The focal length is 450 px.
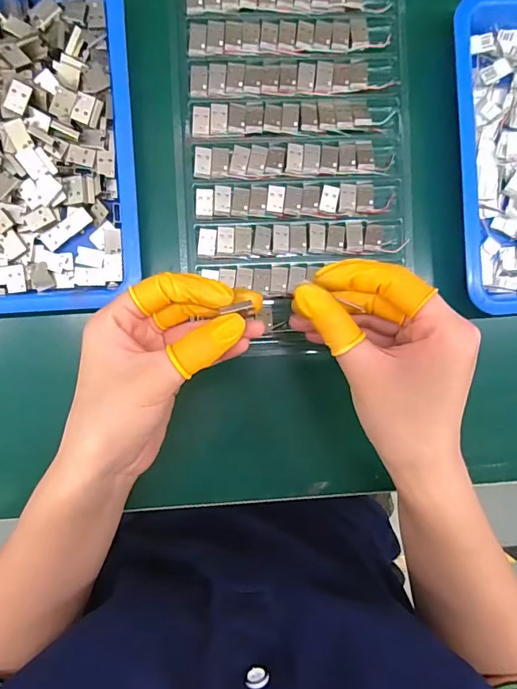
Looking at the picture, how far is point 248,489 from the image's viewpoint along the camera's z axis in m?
0.320

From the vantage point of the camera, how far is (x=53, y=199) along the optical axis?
29.0 centimetres

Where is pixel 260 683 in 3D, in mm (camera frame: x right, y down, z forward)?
(0, 151, 199)

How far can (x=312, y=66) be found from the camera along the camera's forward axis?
0.312 metres

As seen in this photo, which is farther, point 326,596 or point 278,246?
point 278,246

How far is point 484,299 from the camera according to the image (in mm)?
305

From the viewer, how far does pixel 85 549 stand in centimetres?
25.5

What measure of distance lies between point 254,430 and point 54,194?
0.213m

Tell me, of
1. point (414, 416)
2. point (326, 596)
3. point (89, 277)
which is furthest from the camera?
point (89, 277)

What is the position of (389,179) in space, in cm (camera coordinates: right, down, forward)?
(9.3, -11.7, 32.1)

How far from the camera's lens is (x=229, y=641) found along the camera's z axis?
0.721 ft

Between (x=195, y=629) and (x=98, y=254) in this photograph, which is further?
(x=98, y=254)

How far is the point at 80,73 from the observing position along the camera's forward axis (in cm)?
28.2

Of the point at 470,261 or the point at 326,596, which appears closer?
the point at 326,596

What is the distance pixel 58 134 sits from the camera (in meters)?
0.286

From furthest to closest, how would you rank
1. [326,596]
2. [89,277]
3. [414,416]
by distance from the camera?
1. [89,277]
2. [326,596]
3. [414,416]

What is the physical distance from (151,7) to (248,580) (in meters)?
0.387

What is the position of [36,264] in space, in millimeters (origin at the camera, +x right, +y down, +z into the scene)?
(-150, -54, 295)

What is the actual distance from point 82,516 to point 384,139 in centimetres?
31.2

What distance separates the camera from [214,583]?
0.863 ft

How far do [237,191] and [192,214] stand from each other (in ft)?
0.116

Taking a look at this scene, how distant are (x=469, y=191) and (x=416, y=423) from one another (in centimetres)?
17.6

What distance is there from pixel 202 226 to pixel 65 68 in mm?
130
